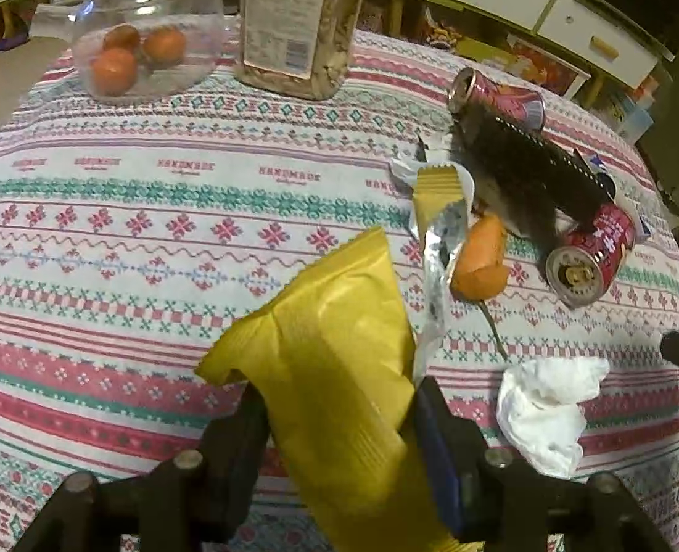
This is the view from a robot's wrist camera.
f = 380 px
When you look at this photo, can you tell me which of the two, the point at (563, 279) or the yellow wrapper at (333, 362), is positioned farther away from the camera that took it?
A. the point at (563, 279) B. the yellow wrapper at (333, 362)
A
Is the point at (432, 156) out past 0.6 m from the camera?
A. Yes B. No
B
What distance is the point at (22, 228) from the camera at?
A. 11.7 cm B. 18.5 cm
B
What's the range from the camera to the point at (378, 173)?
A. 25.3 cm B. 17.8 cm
A
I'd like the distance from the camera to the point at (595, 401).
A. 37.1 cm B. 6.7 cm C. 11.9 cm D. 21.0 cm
D
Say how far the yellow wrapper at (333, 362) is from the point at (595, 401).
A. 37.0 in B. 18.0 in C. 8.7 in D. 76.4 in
C
